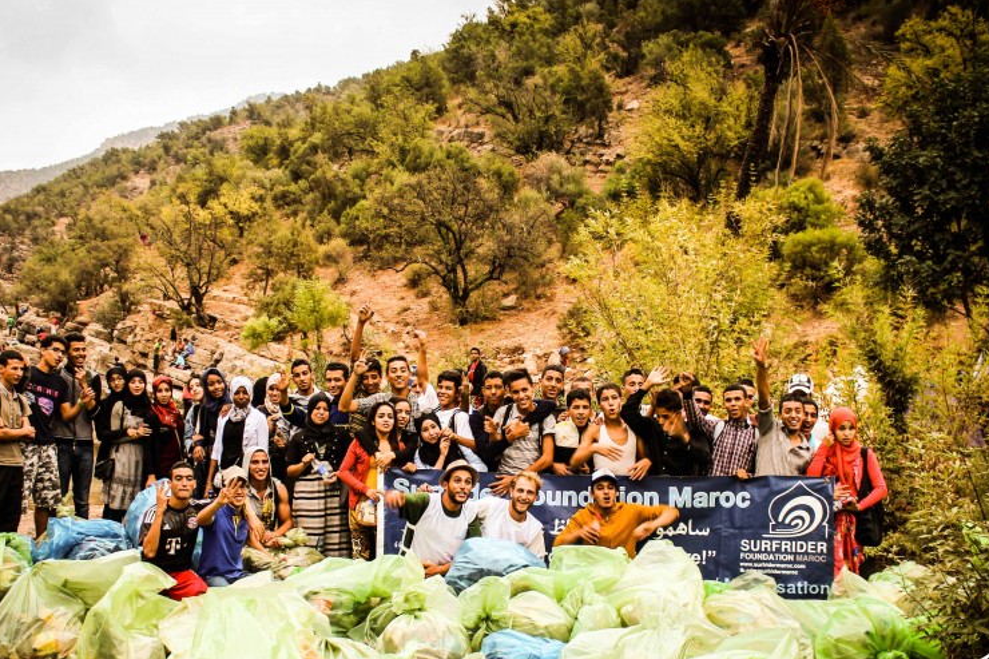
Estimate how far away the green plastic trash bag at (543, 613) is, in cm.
347.9
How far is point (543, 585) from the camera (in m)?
3.850
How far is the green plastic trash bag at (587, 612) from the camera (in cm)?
347.4
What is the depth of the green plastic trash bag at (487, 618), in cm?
350.8
